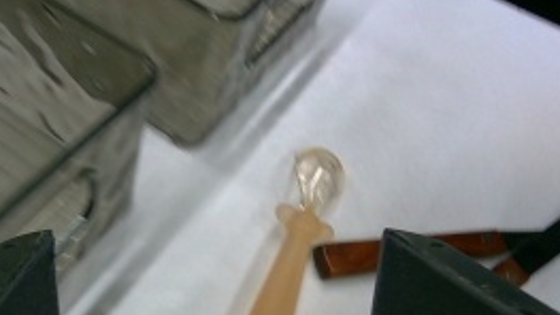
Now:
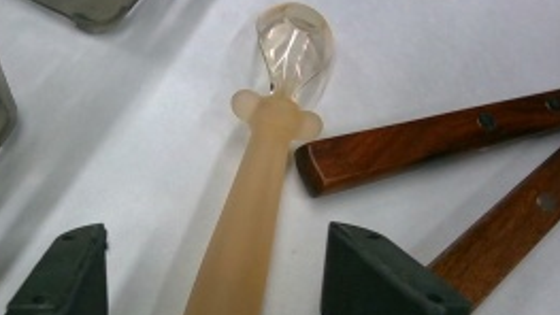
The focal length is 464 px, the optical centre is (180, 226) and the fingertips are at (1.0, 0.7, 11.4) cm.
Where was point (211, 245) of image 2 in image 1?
[257, 301]
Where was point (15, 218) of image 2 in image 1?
[126, 267]
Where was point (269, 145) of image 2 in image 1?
[298, 242]
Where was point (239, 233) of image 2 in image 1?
[275, 296]
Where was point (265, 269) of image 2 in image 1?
out of view
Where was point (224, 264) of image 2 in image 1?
out of view
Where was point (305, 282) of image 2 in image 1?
out of view
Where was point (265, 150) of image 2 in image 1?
[295, 244]
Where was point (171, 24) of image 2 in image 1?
[235, 148]
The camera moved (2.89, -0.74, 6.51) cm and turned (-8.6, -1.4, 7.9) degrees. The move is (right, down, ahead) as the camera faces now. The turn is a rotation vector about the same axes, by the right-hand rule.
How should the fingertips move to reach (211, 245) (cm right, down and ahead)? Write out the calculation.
In image 1: (257, 301)
Lens distortion: small
Corrected for the turn = (257, 301) rotated by (8.6, 1.4, -7.9) degrees = (273, 219)
Shift in x = 273 − 211 = 62 px
Pixels from centre = 273 − 180 = 93 px
Depth = (focal length × move right − pixels from centre × move ahead) ÷ shift = (464 × 2.89 − 93 × 6.51) ÷ 62 = (1340.96 − 605.43) ÷ 62 = 735.53 ÷ 62 = 11.9 cm
Right of the camera = (x − centre x) × depth ÷ focal length = (211 − 180) × 11.9 ÷ 464 = 0.8 cm
Down from the camera = (y − centre y) × depth ÷ focal length = (245 − 226) × 11.9 ÷ 464 = 0.5 cm
Offset = (right, down, depth) − fingertips = (0.8, 0.5, 11.9) − (1.0, 0.7, 11.4) = (-0.2, -0.2, 0.5) cm
Between the fingers? maybe
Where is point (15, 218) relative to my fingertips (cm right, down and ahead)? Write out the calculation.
In image 1: (126, 267)
Lens distortion: small
Corrected for the turn = (126, 267) rotated by (8.6, 1.4, -7.9) degrees = (139, 204)
Shift in x = 139 − 15 = 124 px
Pixels from centre = 139 − 180 = -41 px
Depth = (focal length × move right − pixels from centre × move ahead) ÷ shift = (464 × 2.89 − (-41) × 6.51) ÷ 124 = (1340.96 − (-266.91)) ÷ 124 = 1607.87 ÷ 124 = 13.0 cm
Right of the camera = (x − centre x) × depth ÷ focal length = (15 − 180) × 13.0 ÷ 464 = -4.6 cm
Down from the camera = (y − centre y) × depth ÷ focal length = (218 − 226) × 13.0 ÷ 464 = -0.2 cm
Offset = (right, down, depth) − fingertips = (-4.6, -0.2, 13.0) − (1.0, 0.7, 11.4) = (-5.6, -0.9, 1.6) cm
Between the fingers? no
